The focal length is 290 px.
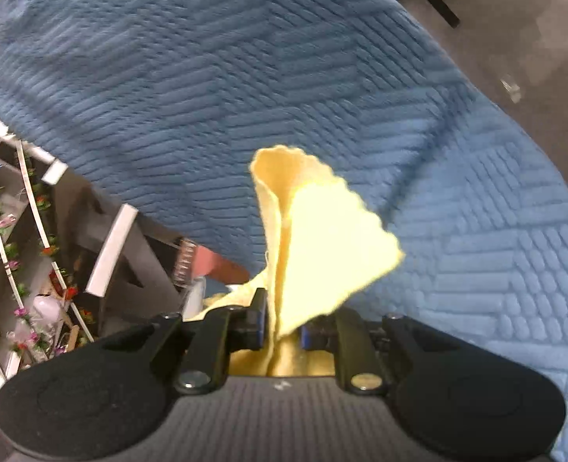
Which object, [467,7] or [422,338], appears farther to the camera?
[467,7]

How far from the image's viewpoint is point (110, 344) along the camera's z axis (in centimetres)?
6.3

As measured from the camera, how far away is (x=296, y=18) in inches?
6.98

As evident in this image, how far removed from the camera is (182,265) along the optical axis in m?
1.009

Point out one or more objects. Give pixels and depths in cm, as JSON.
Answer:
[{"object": "yellow cloth", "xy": [319, 248], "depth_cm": 10.6}, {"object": "blue cover", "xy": [209, 91], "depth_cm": 23.4}]

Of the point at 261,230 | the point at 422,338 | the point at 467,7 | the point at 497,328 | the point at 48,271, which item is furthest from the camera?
the point at 48,271

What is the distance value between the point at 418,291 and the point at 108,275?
1.937ft

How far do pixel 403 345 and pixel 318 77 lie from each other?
211mm

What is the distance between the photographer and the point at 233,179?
294 mm

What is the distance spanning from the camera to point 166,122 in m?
0.260

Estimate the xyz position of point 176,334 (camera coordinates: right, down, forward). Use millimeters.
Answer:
(-30, 29, 75)

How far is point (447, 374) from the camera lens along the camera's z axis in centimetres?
5.2

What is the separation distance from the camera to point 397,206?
0.741 ft

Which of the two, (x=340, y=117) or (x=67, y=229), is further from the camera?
(x=67, y=229)

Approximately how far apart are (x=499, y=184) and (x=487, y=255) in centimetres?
4.9

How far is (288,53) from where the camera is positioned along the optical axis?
201 mm

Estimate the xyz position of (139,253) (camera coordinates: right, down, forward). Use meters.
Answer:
(-0.499, 0.078, 0.924)

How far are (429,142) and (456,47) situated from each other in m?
0.949
